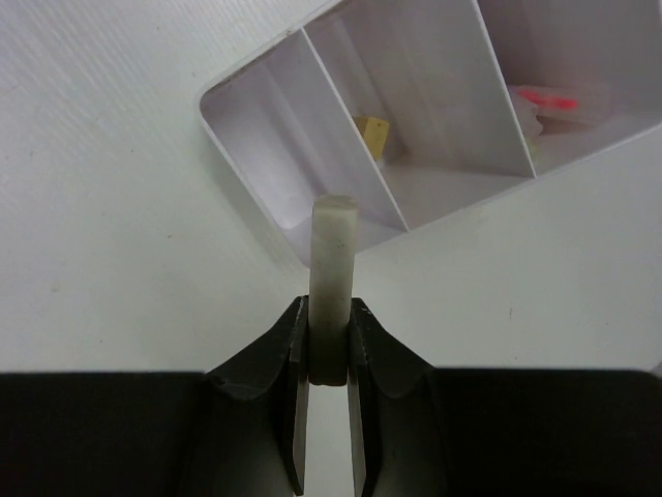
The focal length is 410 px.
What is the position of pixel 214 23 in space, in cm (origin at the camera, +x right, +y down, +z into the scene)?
(-5.9, -11.7, 21.2)

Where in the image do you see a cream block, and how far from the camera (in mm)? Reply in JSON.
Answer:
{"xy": [333, 260], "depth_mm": 108}

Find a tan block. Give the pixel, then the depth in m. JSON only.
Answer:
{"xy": [372, 136], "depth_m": 0.217}

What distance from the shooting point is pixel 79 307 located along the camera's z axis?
0.767 ft

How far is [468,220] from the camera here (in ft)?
0.959

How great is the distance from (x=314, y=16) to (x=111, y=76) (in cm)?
12.5

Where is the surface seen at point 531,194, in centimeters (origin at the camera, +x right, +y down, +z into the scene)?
(15.2, -3.9, 30.2)

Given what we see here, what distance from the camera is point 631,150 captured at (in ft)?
1.040

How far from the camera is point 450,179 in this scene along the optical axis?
197 mm

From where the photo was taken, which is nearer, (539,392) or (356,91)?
(539,392)

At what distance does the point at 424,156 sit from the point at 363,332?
0.526 feet

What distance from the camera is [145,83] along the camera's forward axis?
0.694ft

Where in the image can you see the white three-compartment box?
(243, 78)

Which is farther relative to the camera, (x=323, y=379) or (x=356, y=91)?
(x=356, y=91)

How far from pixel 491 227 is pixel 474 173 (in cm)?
12.4

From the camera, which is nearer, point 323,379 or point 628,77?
point 323,379

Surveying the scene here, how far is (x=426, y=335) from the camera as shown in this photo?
12.28 inches

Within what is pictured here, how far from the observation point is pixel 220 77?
0.153m

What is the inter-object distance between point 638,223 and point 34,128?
1.432ft

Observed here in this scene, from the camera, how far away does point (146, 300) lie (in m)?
0.244
